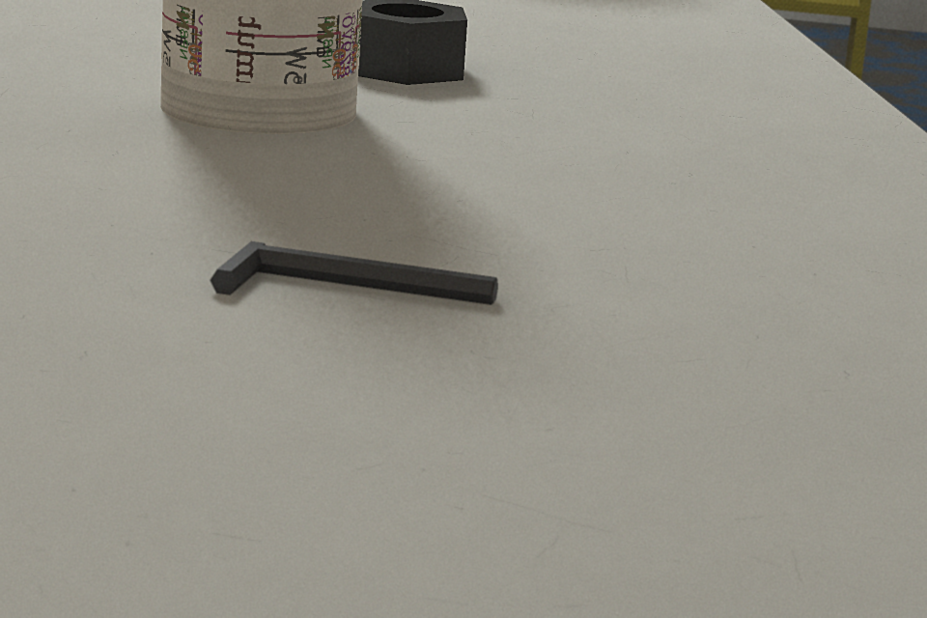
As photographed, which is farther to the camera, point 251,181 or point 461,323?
point 251,181

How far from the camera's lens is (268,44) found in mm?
629

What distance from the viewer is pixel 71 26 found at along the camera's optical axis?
0.763 meters

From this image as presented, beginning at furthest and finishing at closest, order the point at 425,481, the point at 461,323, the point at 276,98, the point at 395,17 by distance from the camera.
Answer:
the point at 395,17
the point at 276,98
the point at 461,323
the point at 425,481

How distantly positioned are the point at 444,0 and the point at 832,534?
0.500 meters

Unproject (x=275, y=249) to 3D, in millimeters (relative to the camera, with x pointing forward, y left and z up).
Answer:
(511, 44, 14)

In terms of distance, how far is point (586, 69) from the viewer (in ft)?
2.475

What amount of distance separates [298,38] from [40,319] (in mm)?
184

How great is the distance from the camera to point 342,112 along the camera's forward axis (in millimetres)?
651

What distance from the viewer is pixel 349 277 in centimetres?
50.6

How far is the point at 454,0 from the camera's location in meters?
0.860

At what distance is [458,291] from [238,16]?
16.2 centimetres

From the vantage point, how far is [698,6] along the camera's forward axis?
88.4 cm

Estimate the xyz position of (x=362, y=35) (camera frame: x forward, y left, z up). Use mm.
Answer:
(714, 33, 90)

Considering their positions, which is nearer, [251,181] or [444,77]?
[251,181]

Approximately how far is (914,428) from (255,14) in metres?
0.261

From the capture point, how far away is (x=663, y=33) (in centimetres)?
82.5

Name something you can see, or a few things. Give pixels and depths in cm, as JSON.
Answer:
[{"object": "nut", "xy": [412, 42], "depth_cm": 70.7}]
